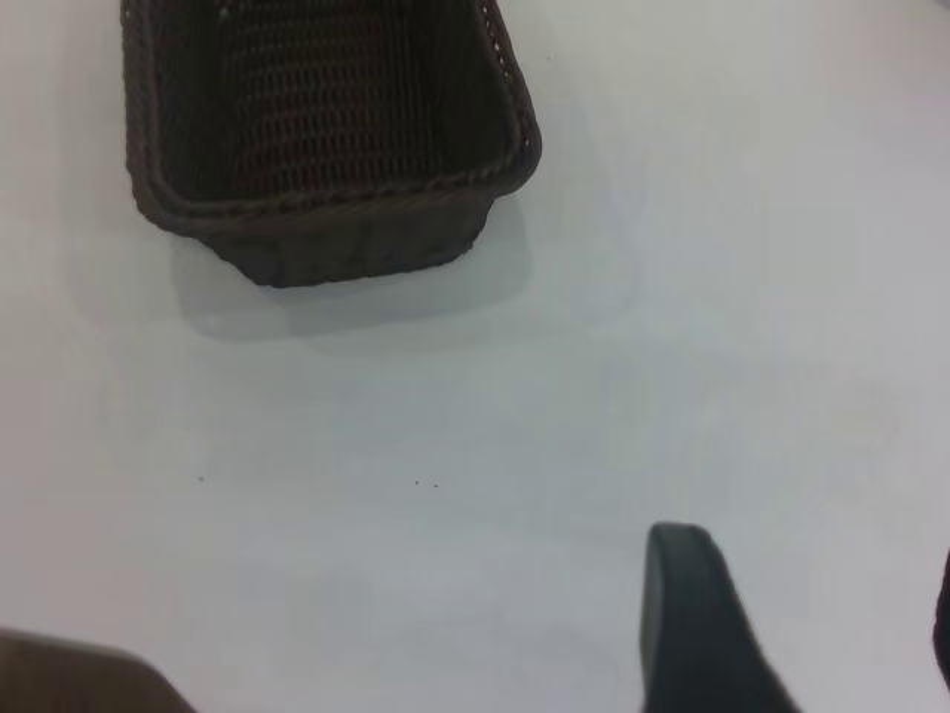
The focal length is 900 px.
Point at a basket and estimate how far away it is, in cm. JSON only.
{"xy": [328, 140], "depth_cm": 55.3}
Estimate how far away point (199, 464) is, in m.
0.463
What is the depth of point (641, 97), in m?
0.621
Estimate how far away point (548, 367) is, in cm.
50.5
